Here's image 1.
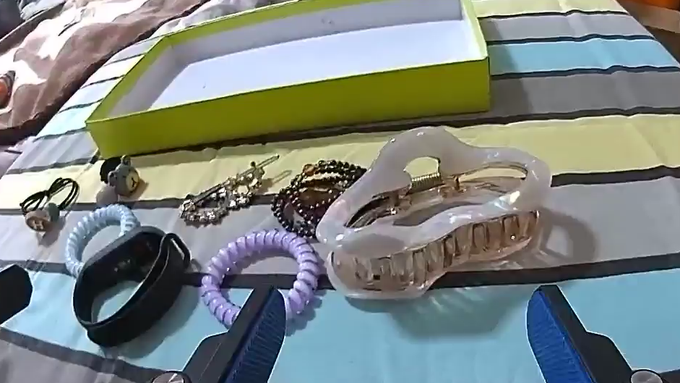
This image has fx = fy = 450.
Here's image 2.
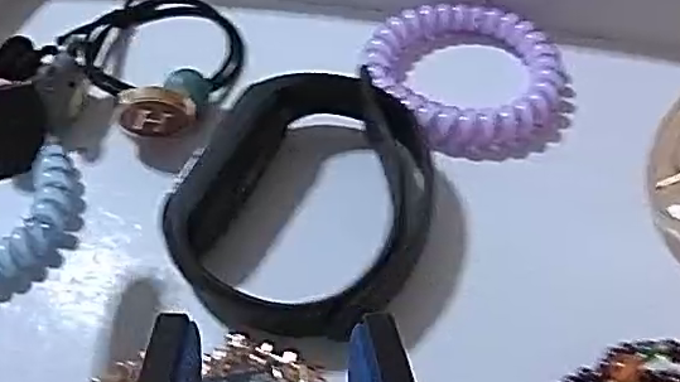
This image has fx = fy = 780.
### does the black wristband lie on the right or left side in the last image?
left

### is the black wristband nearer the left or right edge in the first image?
left

